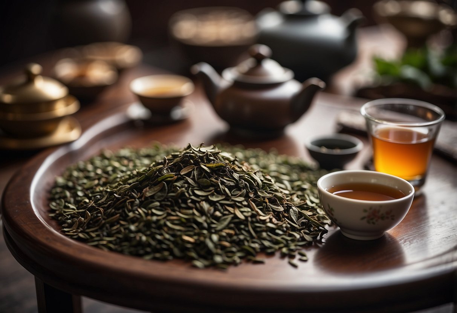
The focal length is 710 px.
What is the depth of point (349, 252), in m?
0.55
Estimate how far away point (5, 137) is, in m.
0.74
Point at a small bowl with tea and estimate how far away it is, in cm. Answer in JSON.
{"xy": [364, 202], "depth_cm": 54.8}
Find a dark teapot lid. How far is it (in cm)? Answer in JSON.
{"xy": [259, 69], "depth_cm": 76.6}
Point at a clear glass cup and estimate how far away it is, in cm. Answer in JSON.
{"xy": [402, 136], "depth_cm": 63.6}
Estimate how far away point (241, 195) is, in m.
0.58
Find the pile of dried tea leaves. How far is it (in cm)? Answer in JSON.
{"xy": [191, 203], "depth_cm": 56.4}
